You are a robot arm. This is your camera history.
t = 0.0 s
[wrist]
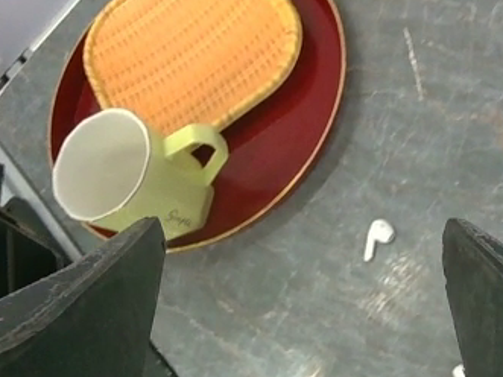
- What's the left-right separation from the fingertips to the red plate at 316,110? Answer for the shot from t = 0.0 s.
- It comes to 9 mm right.
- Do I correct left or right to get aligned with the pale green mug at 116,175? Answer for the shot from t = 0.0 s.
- Easy: left.
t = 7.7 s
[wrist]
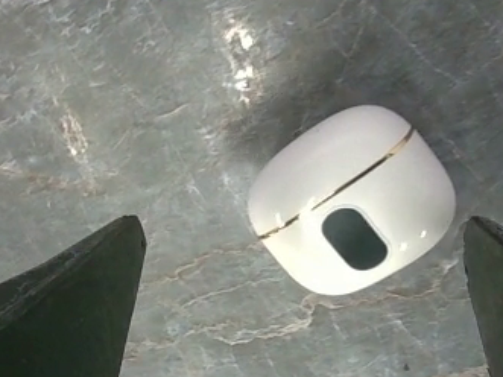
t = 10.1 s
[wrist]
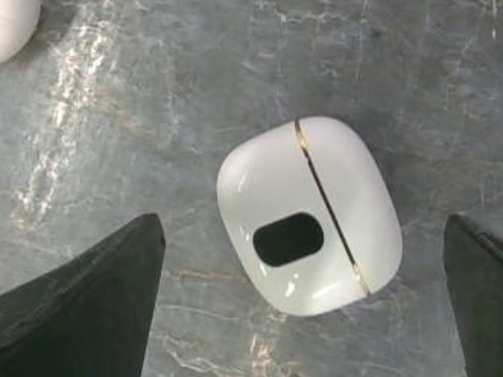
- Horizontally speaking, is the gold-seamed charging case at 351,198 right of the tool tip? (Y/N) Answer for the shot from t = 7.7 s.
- Y
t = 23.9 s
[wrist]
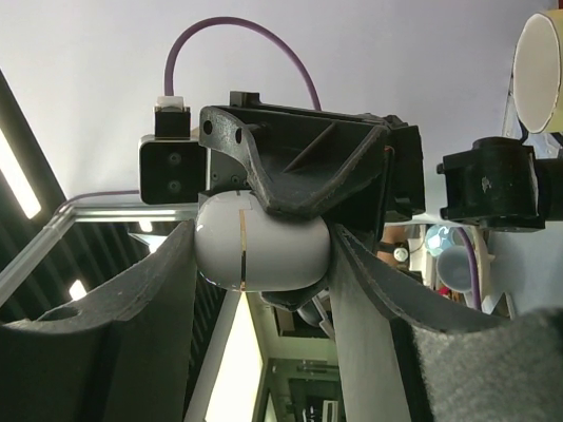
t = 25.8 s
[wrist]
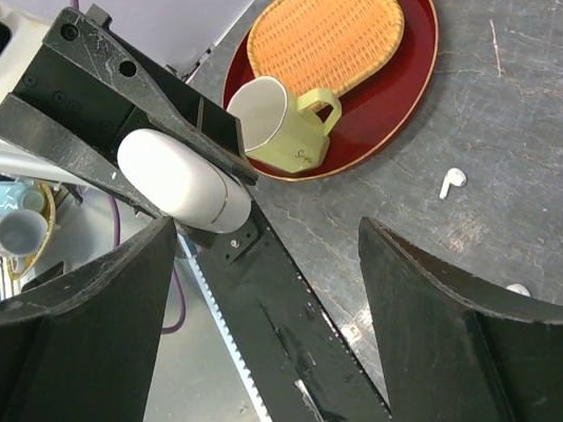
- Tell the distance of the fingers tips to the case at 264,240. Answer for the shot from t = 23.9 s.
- 27 mm, roughly.
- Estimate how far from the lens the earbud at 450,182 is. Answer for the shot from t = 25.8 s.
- 393 mm from the camera.
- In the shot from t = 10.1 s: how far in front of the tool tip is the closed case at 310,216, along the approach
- 6 mm along the approach axis.
